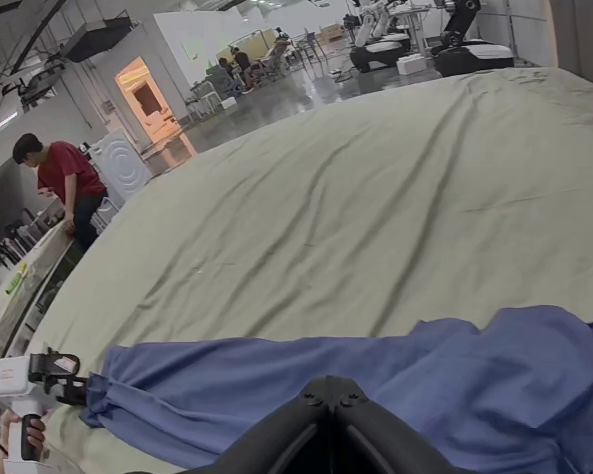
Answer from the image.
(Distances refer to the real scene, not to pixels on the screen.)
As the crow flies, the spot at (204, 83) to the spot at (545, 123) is 281.7 inches.
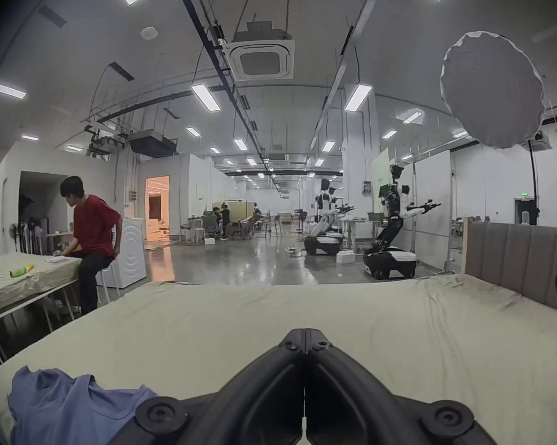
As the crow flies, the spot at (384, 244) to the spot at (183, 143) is 326.5 inches.
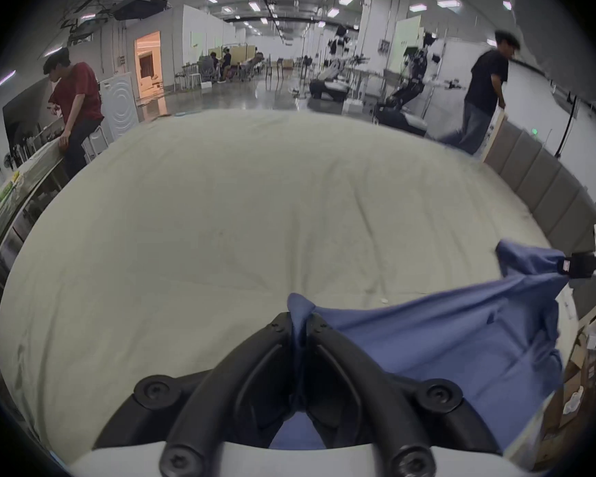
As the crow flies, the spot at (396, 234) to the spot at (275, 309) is 8.8 inches.
